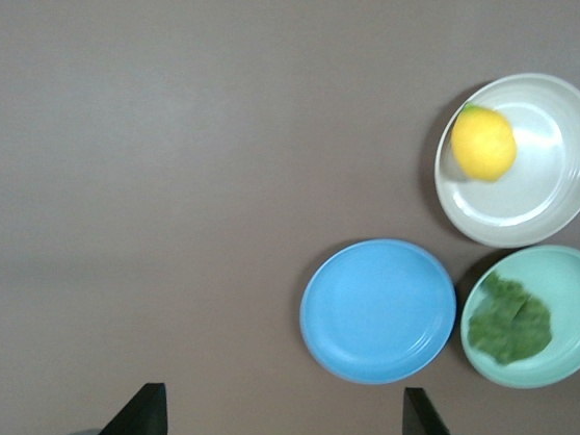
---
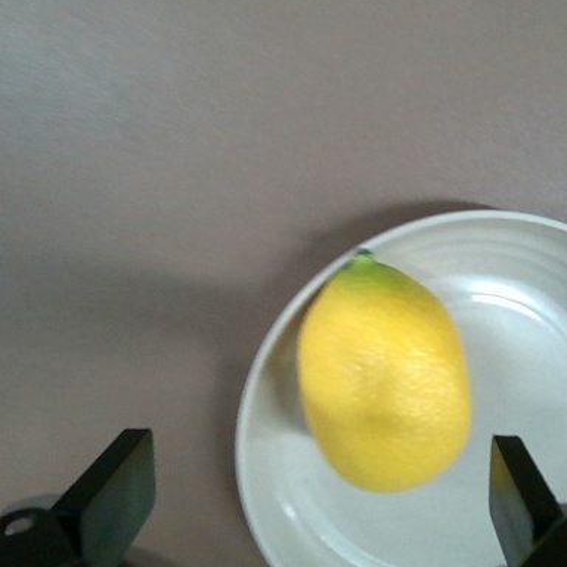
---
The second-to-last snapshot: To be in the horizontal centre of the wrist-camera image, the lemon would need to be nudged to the left.
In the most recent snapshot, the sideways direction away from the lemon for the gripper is left.
